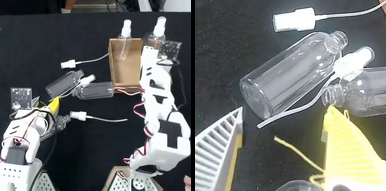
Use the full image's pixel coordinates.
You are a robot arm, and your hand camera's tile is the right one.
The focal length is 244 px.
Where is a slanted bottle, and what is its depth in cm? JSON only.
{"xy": [290, 73], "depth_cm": 19.4}
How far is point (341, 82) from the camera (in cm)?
20.9
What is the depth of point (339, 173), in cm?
9.1
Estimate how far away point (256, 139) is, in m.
0.197
